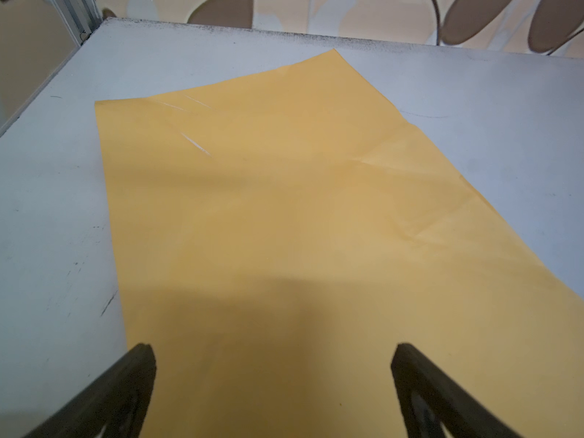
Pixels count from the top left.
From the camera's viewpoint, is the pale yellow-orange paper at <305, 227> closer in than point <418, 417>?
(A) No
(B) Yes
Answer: A
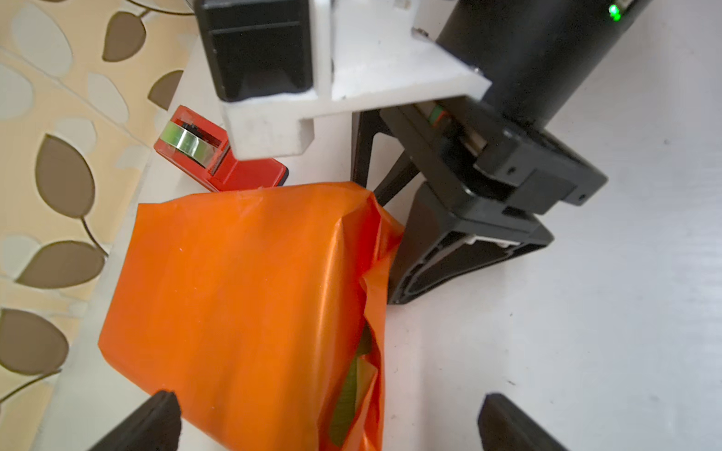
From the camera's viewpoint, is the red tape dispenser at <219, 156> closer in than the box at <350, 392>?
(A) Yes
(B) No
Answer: B
